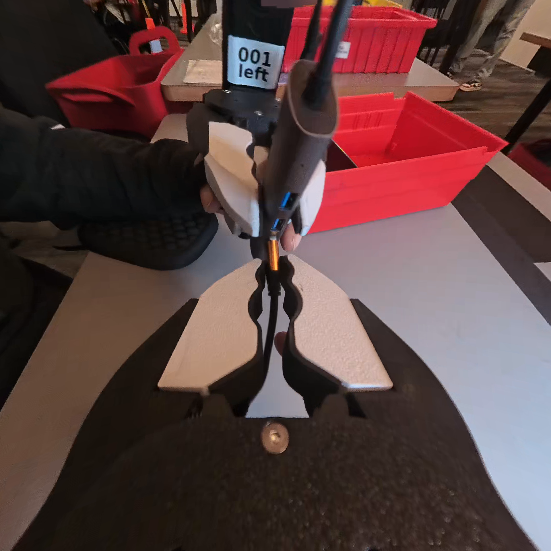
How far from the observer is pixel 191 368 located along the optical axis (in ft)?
0.223

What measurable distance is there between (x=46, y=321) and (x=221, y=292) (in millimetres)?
291

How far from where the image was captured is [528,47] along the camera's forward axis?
352.5 cm

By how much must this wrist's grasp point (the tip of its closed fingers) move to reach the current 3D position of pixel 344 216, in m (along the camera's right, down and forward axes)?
(0.097, -0.074, 0.179)

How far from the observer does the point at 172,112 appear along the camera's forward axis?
2.003 ft

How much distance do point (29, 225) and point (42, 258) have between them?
0.185 m

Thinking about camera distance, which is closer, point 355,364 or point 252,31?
point 355,364

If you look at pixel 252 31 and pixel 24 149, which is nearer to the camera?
pixel 252 31

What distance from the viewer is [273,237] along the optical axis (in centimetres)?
12.1

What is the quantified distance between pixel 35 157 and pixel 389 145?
0.559 meters

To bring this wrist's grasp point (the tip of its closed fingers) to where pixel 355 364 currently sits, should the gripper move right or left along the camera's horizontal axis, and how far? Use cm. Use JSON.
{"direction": "right", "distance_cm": 2.4}

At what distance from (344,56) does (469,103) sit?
3277 millimetres

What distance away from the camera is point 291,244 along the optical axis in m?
0.170

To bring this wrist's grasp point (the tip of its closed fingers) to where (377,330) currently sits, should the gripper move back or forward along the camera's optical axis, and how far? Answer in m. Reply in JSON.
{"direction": "back", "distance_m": 0.063}

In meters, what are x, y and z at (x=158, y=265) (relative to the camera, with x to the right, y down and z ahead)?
(-0.148, -0.012, 0.294)

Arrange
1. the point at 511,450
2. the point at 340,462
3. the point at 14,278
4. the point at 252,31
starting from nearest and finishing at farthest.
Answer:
the point at 340,462, the point at 252,31, the point at 511,450, the point at 14,278

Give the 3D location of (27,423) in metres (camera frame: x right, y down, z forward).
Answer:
(-0.214, 0.128, 0.199)

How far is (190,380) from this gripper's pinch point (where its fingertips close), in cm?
9.1

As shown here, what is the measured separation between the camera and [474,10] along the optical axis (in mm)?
2201

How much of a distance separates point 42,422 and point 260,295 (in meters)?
0.249

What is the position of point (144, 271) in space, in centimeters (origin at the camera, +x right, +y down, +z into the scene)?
(-16.9, -0.5, 29.9)

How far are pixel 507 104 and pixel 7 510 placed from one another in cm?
436.7

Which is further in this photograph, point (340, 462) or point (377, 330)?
point (377, 330)

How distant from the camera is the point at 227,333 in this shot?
0.079 m

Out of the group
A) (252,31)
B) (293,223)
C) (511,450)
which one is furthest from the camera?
(511,450)

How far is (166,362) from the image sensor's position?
7.0 centimetres

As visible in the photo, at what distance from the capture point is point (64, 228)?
1.065 ft
